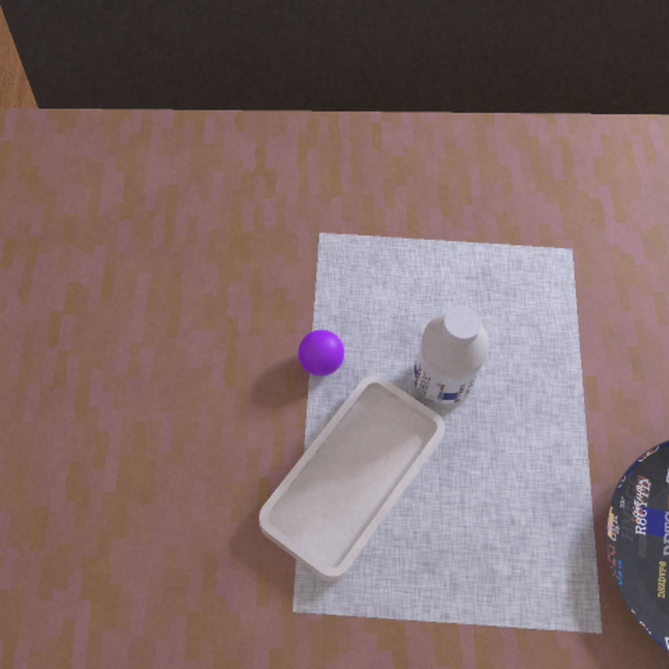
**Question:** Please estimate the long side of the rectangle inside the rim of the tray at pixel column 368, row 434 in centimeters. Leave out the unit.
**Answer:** 16

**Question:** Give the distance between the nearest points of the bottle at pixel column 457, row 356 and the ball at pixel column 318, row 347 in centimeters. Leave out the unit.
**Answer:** 6

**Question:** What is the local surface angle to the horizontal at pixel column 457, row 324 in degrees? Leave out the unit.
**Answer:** 0

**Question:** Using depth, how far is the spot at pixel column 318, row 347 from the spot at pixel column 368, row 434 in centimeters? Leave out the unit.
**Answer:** 9

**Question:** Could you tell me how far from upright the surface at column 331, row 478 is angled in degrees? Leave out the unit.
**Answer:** 90

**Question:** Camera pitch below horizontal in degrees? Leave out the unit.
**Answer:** 63

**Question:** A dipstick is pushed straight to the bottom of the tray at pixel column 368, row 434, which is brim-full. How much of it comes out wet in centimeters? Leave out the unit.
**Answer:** 1

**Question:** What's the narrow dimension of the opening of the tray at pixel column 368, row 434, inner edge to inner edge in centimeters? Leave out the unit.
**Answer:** 7

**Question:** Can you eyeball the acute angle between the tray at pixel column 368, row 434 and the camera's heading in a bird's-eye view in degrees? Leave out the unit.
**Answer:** 31

